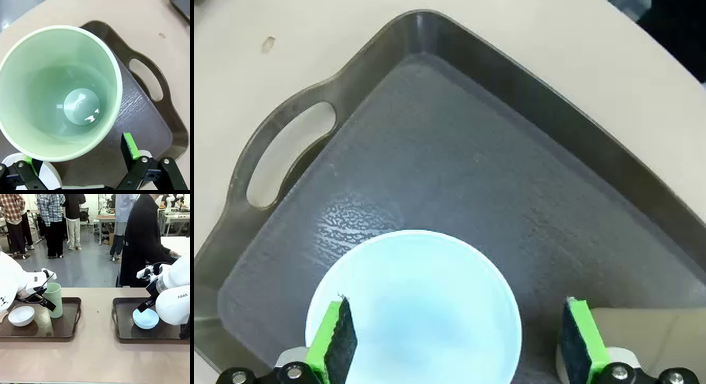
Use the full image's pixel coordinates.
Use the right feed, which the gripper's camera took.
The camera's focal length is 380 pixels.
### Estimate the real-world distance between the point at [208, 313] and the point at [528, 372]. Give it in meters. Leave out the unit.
0.225

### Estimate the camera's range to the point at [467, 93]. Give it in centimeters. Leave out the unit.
27.3

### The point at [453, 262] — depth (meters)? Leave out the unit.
0.194

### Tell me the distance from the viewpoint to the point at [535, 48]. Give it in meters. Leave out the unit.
0.293

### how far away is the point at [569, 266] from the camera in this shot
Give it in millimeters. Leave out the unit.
257

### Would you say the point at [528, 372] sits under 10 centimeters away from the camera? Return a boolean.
False

